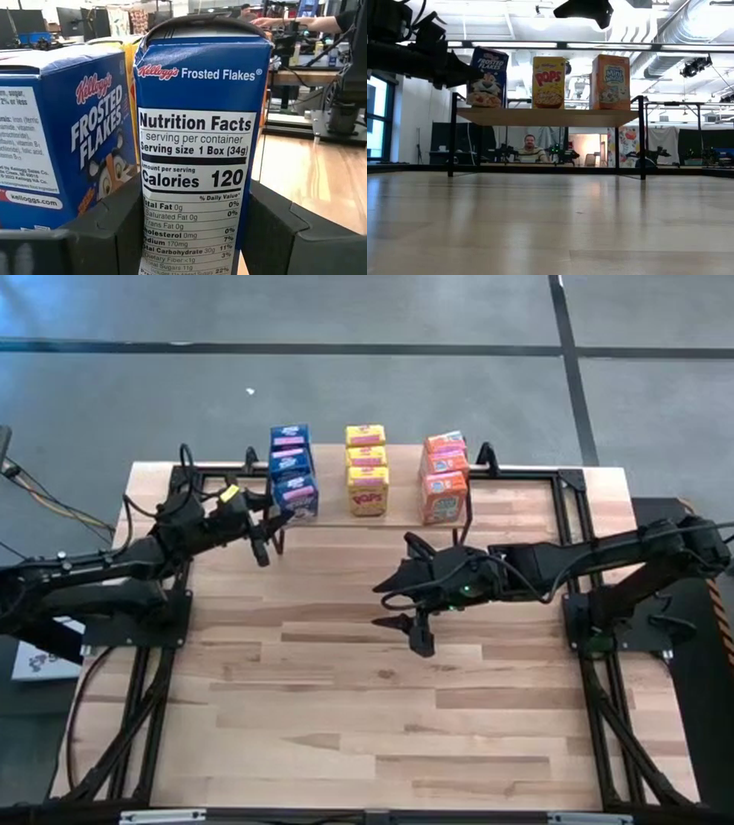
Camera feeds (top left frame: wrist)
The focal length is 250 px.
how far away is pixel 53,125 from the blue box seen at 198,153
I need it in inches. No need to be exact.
2

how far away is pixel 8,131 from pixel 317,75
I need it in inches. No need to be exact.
68

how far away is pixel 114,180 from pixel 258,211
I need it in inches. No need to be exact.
3

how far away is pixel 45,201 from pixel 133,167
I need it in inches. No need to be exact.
2

